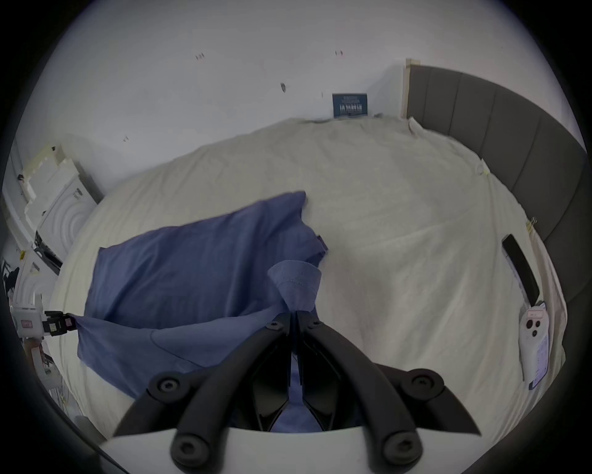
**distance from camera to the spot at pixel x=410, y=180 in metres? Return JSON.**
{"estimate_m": 0.295}

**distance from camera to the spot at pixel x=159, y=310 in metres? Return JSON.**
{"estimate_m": 0.202}

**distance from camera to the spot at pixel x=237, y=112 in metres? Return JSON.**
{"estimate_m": 0.677}

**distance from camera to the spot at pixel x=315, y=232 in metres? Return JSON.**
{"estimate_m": 0.254}

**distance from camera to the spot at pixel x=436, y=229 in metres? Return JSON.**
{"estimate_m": 0.217}

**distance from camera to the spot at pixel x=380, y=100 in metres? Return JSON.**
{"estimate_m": 0.641}

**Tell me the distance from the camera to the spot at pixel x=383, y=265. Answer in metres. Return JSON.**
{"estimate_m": 0.203}

